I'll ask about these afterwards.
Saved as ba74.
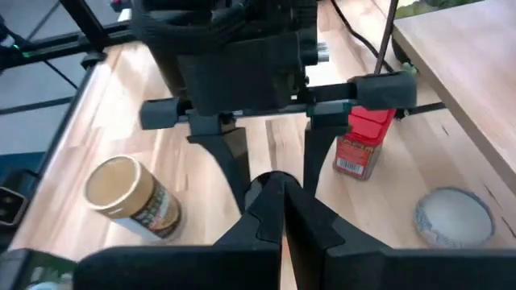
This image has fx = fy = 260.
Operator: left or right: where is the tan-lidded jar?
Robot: left
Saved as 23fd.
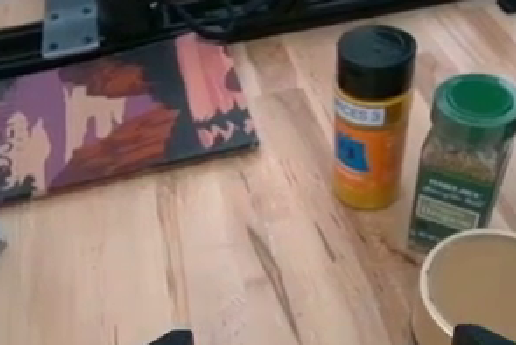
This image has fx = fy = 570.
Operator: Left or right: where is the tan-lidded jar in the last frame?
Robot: right
